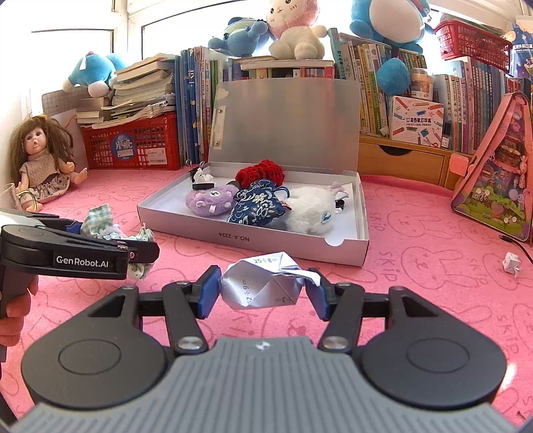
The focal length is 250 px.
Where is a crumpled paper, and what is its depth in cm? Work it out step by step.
Location: (263, 283)
Edge pixels: (266, 254), (273, 307)
Apparent size = √((273 − 266)² + (307 − 254)²) = 53 px
True size ≈ 2.9 cm
Depth = focal length × true size ÷ apparent size = 250 × 2.9 ÷ 53 = 13.7 cm
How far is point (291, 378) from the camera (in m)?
0.04
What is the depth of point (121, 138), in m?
0.59
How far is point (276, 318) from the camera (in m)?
0.20
